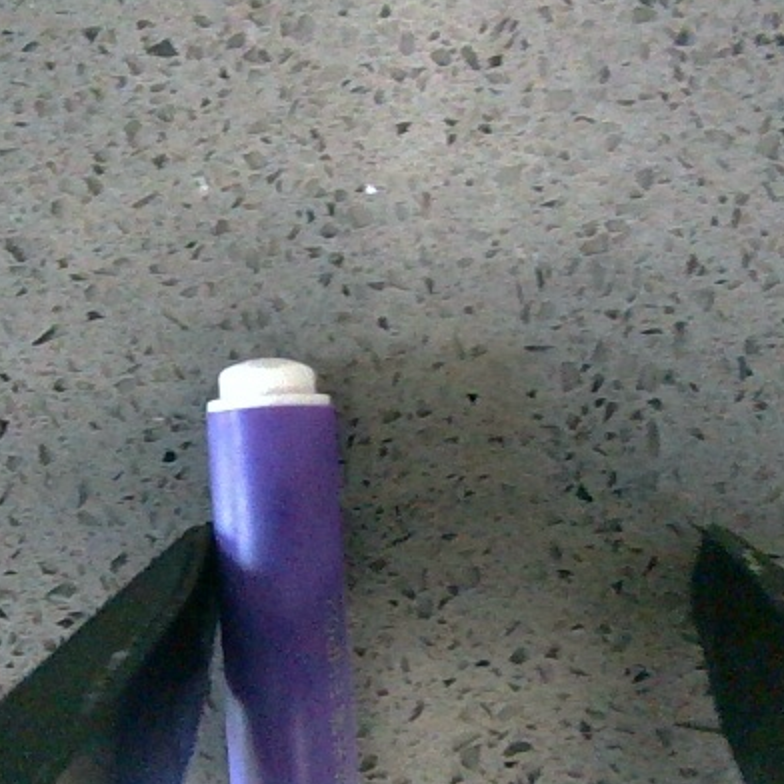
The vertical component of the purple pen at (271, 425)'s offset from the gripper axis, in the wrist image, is 0.8 inches up.
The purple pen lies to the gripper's left.
